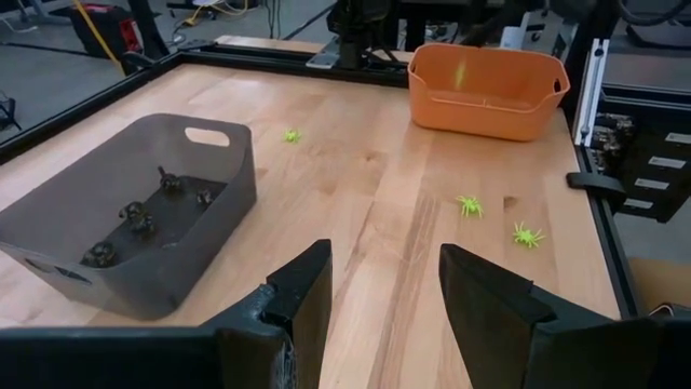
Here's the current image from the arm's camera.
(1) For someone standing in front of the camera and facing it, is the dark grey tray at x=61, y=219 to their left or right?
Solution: right
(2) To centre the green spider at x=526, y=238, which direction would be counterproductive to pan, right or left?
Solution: left
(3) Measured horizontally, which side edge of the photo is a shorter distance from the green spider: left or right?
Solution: right
